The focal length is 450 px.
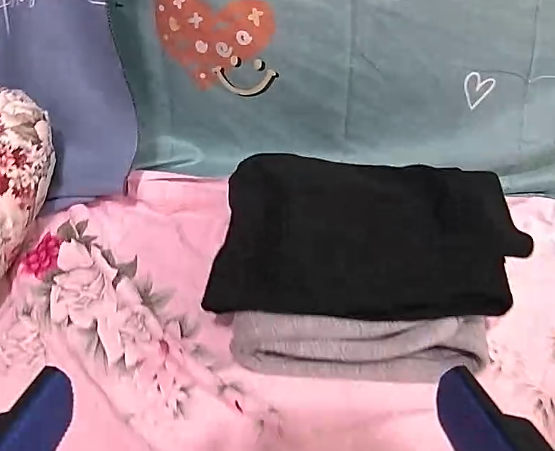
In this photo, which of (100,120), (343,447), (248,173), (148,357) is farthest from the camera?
(100,120)

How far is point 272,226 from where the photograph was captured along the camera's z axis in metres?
0.378

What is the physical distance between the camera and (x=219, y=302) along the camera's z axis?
0.358 m

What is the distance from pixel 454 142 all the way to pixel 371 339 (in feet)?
1.047

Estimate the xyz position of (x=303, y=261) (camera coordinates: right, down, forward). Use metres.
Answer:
(0.020, 0.028, 0.356)

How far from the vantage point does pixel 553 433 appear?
329 millimetres

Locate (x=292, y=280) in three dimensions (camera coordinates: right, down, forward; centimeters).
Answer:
(1.2, 4.3, 35.0)

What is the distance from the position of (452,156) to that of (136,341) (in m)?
0.444

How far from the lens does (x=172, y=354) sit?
385 millimetres

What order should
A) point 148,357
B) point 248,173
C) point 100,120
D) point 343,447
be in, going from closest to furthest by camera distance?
point 343,447, point 148,357, point 248,173, point 100,120

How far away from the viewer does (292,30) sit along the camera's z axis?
0.493 m

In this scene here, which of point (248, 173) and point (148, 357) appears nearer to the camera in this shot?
point (148, 357)

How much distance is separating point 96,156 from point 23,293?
19.3 cm

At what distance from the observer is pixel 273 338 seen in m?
0.348

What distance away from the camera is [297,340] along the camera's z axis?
0.352 meters

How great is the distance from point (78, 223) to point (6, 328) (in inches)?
6.27

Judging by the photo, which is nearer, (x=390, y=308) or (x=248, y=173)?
(x=390, y=308)

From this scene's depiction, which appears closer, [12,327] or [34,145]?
[12,327]

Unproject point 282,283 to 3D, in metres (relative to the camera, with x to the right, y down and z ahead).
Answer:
(0.004, 0.046, 0.351)

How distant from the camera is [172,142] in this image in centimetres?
62.8

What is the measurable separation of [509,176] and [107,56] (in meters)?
0.544

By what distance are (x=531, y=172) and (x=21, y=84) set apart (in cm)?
70.5

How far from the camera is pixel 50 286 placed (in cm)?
43.2
